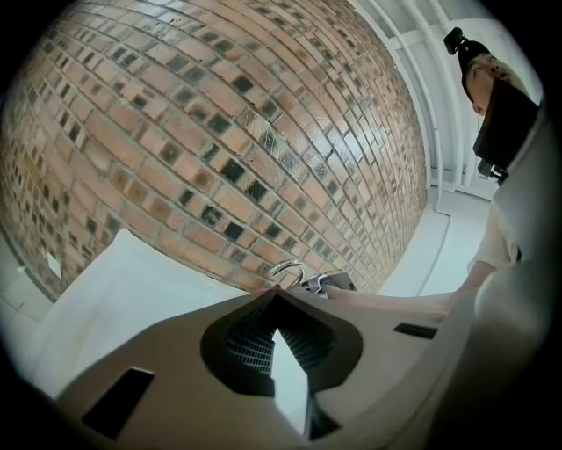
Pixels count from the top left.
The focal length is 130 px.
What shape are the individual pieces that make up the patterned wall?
They are mostly rectangular, with some smaller, squarish ones among them.
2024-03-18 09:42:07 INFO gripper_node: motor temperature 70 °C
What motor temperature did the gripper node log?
The gripper node logged a motor temperature of 70 °C.
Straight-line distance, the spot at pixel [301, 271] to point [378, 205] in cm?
Roughly 55.1 centimeters
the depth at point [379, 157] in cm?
Roughly 50.2 centimeters
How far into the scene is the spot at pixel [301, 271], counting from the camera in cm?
Roughly 38.6 centimeters
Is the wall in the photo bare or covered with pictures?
The wall is bare, with no pictures hanging on it.
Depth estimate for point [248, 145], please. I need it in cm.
Roughly 29.4 centimeters
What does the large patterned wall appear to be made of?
Brick
